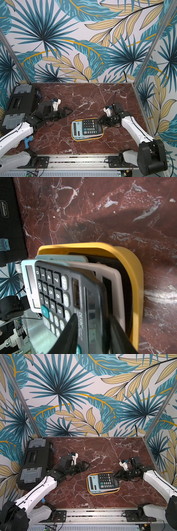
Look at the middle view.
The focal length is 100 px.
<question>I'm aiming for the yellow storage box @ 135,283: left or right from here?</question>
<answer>From what I can see, right.</answer>
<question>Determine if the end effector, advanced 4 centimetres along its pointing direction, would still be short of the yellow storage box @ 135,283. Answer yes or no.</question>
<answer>no</answer>
